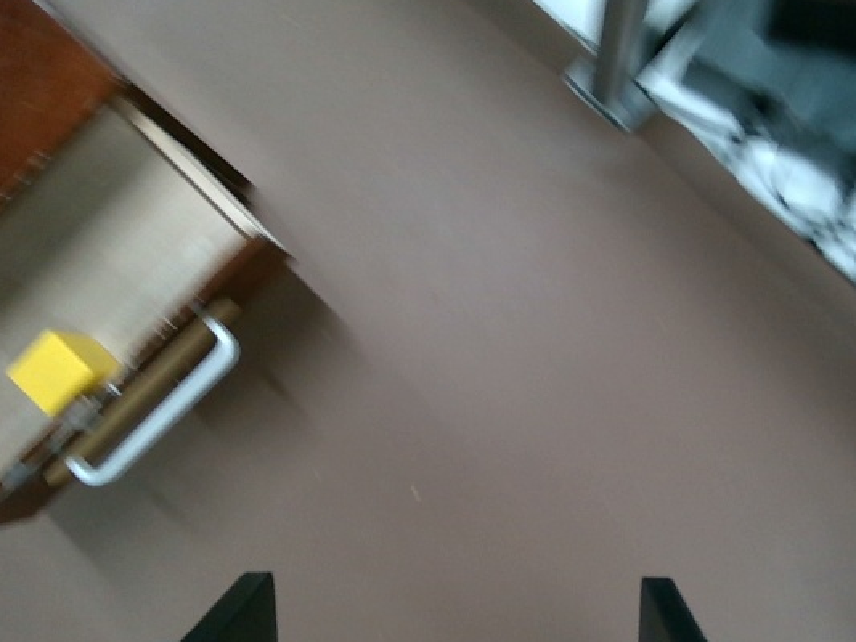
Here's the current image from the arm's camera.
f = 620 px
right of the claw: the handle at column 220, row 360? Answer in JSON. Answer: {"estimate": false}
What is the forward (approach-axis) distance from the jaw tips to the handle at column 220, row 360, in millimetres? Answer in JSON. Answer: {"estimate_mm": 336}
